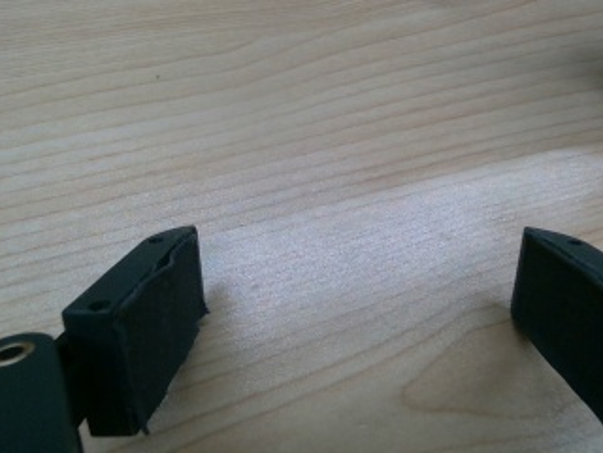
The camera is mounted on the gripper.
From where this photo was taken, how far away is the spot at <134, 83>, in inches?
5.7 in
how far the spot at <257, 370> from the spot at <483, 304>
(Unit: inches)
2.3 in
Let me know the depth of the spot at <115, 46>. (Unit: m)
0.153 m
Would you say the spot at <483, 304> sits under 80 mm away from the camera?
no
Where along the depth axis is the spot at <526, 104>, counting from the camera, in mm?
134 mm
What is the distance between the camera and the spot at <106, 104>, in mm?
139 mm
